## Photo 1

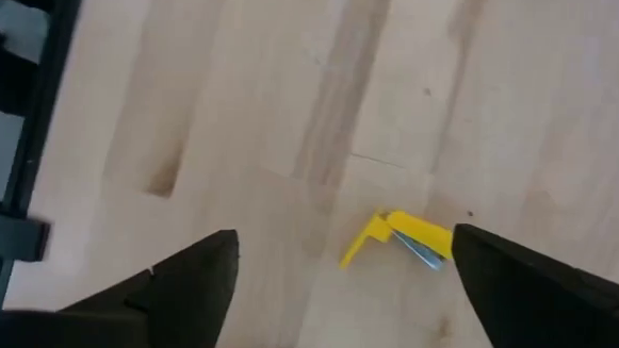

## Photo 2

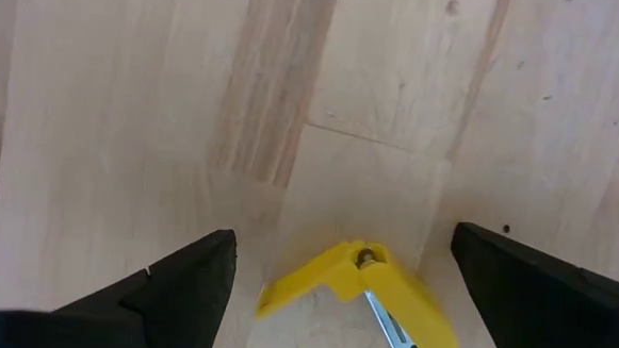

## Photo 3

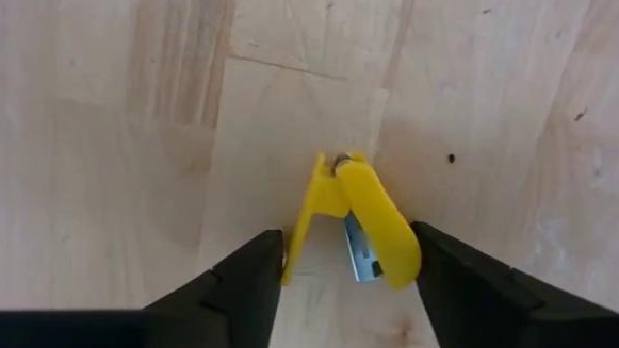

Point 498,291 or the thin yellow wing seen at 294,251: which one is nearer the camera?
Point 498,291.
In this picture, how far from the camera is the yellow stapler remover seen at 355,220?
99 millimeters.
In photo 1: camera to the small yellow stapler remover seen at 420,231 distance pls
173 millimeters.
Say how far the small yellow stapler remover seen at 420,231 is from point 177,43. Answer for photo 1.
174 millimeters.
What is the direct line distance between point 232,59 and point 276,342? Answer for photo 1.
162 millimeters.
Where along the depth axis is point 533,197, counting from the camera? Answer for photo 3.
105 millimeters.
